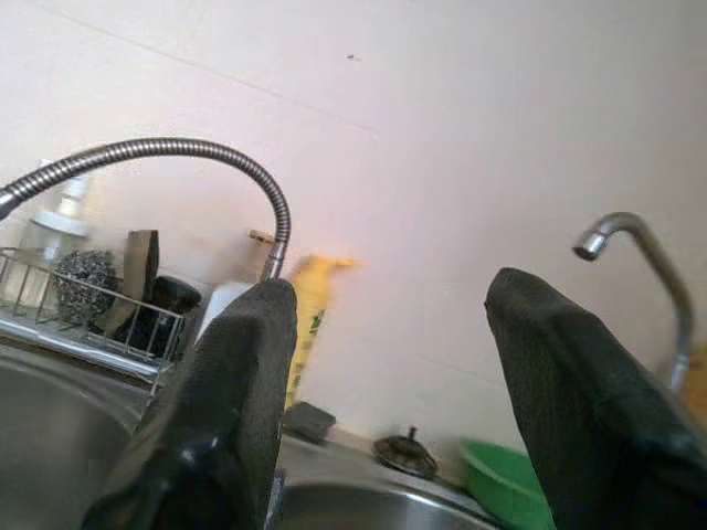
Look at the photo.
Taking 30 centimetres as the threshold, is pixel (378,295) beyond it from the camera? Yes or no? yes
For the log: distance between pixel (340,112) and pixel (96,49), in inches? That's roughly 11.9 inches.
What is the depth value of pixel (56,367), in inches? Somewhere near 17.5 inches.
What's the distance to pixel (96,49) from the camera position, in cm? About 53.8 centimetres.
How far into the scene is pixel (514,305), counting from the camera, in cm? Maybe 8.8 centimetres.
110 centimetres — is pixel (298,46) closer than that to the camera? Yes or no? yes
